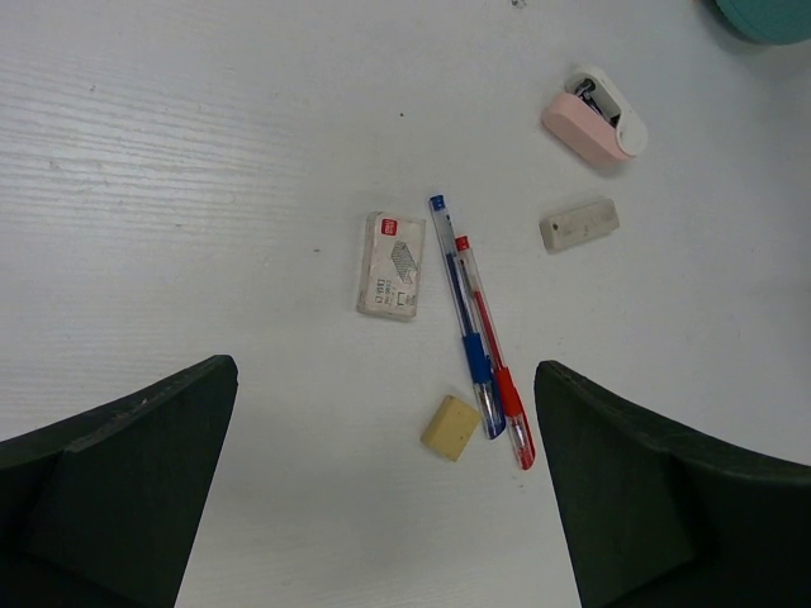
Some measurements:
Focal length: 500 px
(1) Tell me how much farther the gripper must advance to line up with the white eraser @ [393, 253]. Answer in a sentence.
Solution: Projected onto the approach axis, the distance from the fingertips to the white eraser @ [393, 253] comes to 4.4in.
(2) Say the depth of the blue pen @ [469, 322]. Answer in a sentence.
Solution: As far as I can tell, the blue pen @ [469, 322] is 11.6in from the camera.
(3) What's the distance between the gripper's fingertips and the little tan eraser @ [451, 427]? Answer in a sentence.
Solution: The Euclidean distance from the gripper fingertips to the little tan eraser @ [451, 427] is 5.8in.
(4) Please report the distance between the fingertips and the red pen @ [511, 399]. Tell me briefly.
Solution: Straight-line range from the fingertips to the red pen @ [511, 399]: 6.8in.
(5) L/R offset to the blue pen @ [469, 322] from the tips? Answer in a sentence.
Solution: The off-center distance of the blue pen @ [469, 322] from the gripper centerline is 1.8in to the right.
